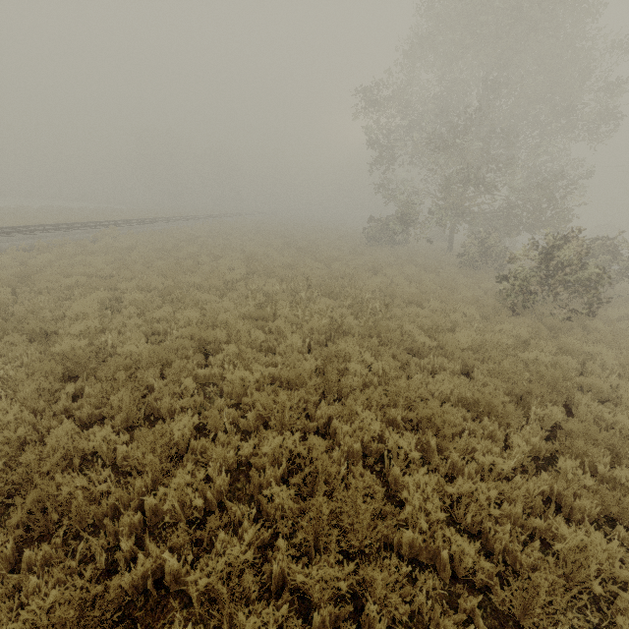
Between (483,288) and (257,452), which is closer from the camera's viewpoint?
(257,452)

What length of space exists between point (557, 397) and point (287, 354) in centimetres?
555

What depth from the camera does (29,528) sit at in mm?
3473

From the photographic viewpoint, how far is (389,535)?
11.7 ft

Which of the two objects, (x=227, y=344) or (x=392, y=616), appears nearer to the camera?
(x=392, y=616)

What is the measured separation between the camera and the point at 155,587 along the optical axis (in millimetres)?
3053

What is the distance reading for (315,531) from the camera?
136 inches

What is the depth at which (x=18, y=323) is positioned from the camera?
24.1 feet

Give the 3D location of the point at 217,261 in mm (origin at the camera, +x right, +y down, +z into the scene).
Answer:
(-4911, -2667, 15953)

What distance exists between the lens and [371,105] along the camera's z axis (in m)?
21.0

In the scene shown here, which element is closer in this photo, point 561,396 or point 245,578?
point 245,578

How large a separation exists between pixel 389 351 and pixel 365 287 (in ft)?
18.0

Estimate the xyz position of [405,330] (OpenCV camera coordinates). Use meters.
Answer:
(2.55, 0.45, 8.82)

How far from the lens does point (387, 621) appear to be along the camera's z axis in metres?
2.86

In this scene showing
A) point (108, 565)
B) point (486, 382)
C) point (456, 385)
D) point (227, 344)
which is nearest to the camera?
point (108, 565)

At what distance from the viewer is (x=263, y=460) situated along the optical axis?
4.25 metres

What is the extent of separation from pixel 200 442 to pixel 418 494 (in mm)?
2909

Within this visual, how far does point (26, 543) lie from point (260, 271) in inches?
461

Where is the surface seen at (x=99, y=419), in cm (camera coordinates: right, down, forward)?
(-351, 171, 514)

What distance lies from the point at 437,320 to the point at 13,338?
1010 centimetres

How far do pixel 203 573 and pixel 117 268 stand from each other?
12333 mm

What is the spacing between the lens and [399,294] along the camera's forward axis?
12977 mm

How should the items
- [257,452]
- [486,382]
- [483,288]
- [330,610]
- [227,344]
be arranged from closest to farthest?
[330,610]
[257,452]
[486,382]
[227,344]
[483,288]
